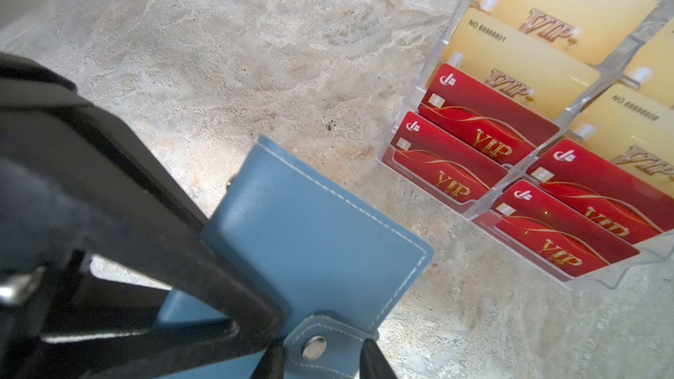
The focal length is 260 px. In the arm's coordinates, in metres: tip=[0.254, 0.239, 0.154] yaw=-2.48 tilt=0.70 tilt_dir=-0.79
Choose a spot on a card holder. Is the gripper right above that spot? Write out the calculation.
Card holder: pixel (313, 239)
Spot straight below the gripper: (314, 356)
Error right in the picture ≈ 0.002 m
Error up in the picture ≈ 0.037 m
Picture right, in the arm's axes = (cos(yaw), sin(yaw)) = (cos(-2.48), sin(-2.48)) = (-0.789, -0.614)
Picture up, in the arm's axes = (-sin(yaw), cos(yaw)) = (0.614, -0.789)
Move = error right × picture right + error up × picture up = 0.002 × (-0.789, -0.614) + 0.037 × (0.614, -0.789) = (0.021, -0.030) m
Goal = tip + move = (0.254, 0.239) + (0.021, -0.030) = (0.275, 0.209) m
Length of the move = √(0.021² + (-0.030)²) = 0.037 m
Lined up (within 0.02 m)? 0.037 ≥ 0.02, so no
